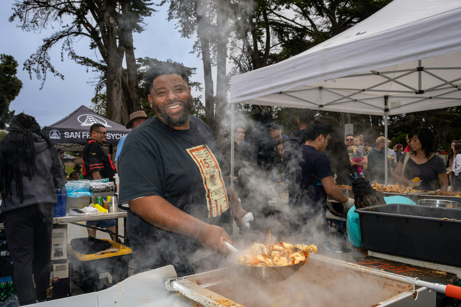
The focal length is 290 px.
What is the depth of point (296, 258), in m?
1.233
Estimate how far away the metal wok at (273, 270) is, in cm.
115.5
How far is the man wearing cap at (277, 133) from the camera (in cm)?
478.5
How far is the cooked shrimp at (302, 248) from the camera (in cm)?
133.0
